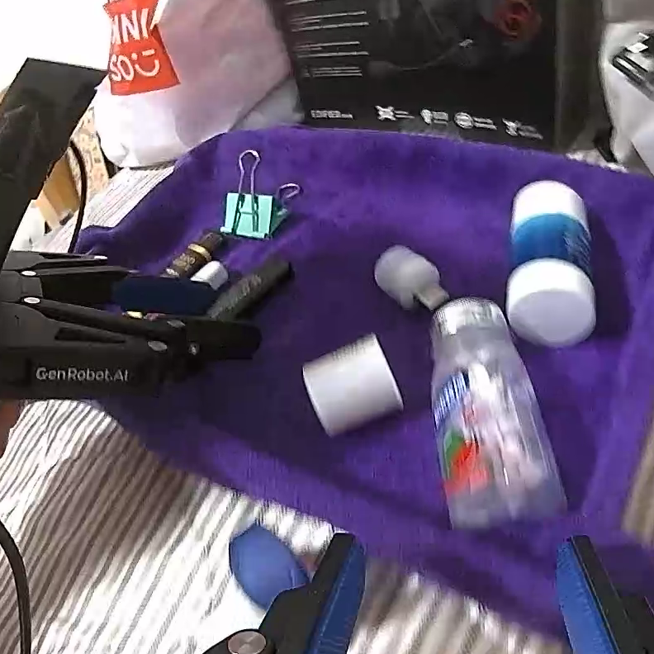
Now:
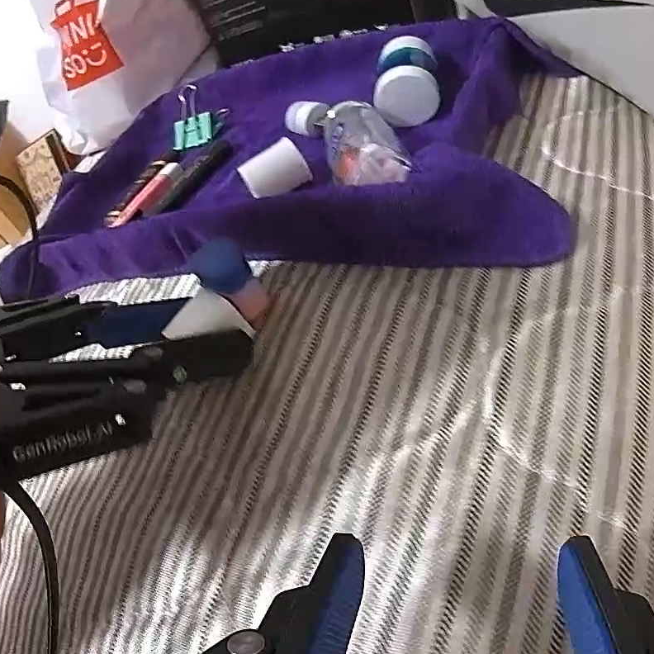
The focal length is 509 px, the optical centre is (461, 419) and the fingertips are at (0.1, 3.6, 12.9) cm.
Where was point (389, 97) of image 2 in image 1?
[530, 308]
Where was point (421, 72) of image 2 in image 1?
[578, 278]
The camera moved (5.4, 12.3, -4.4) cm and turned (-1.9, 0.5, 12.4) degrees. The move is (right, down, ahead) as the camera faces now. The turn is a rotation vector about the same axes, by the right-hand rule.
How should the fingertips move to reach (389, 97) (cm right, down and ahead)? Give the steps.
In image 1: (530, 308)
Lens distortion: too large to triangulate
Depth ≈ 23.8 cm
Right of the camera ≈ -4.0 cm
Down from the camera ≈ -17.8 cm
Offset = (right, down, depth) - fingertips = (-4.0, -17.8, 23.8) - (0.1, 3.6, 12.9) = (-4.1, -21.4, 10.9) cm
Between the fingers? no
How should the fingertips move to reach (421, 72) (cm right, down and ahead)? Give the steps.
In image 1: (578, 278)
Lens distortion: too large to triangulate
Depth ≈ 23.3 cm
Right of the camera ≈ -2.2 cm
Down from the camera ≈ -19.2 cm
Offset = (right, down, depth) - fingertips = (-2.2, -19.2, 23.3) - (0.1, 3.6, 12.9) = (-2.3, -22.8, 10.4) cm
Between the fingers? no
